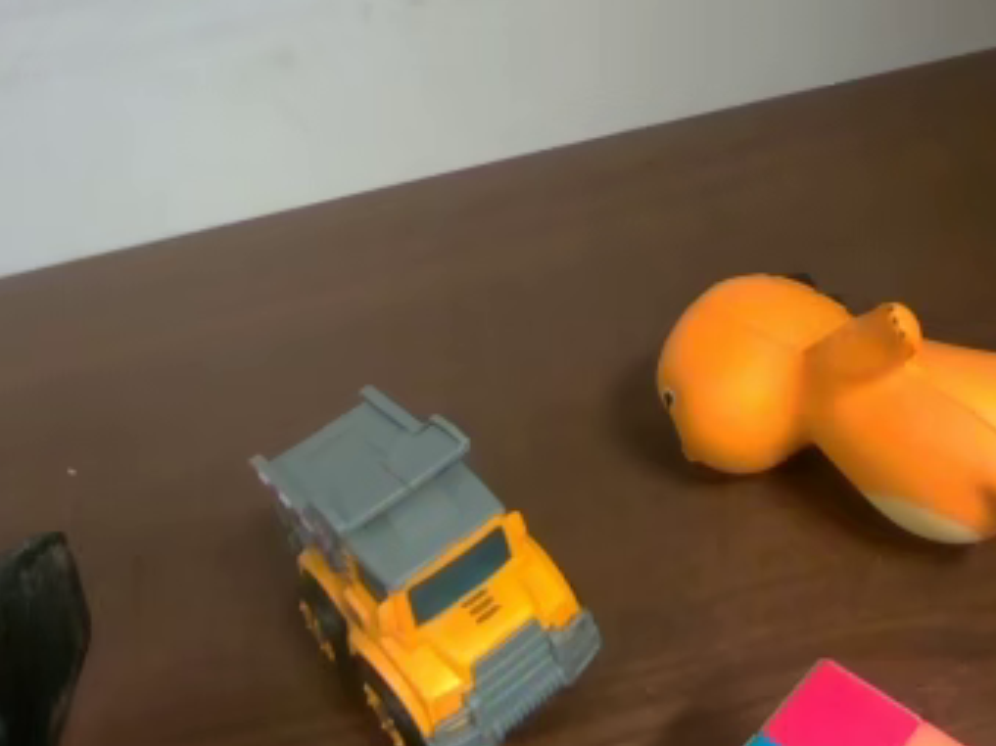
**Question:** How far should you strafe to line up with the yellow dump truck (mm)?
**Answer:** 29 millimeters left

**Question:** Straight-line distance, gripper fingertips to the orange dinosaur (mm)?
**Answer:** 209 millimeters

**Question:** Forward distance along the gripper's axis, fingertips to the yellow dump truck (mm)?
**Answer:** 119 millimeters

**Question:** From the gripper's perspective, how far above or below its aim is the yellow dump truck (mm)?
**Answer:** 126 millimeters down

